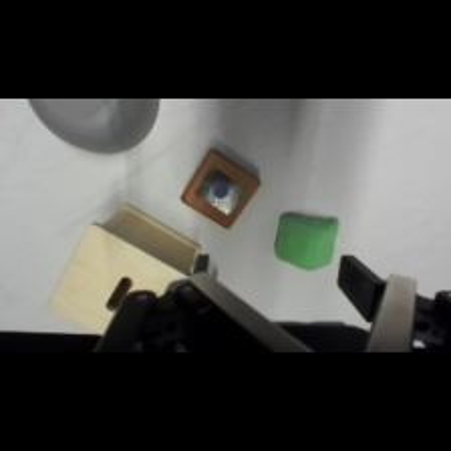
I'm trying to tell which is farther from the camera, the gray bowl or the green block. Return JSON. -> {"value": "green block"}
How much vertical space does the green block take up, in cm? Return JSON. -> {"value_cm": 5}
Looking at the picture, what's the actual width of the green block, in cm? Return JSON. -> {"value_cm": 9}
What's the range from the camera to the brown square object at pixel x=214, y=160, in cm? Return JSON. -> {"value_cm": 35}
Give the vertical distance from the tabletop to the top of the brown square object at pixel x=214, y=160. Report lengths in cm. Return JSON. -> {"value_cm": 4}
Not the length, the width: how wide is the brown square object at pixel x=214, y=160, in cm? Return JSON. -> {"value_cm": 9}
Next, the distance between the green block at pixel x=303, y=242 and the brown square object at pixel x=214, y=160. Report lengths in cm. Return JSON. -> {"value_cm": 19}
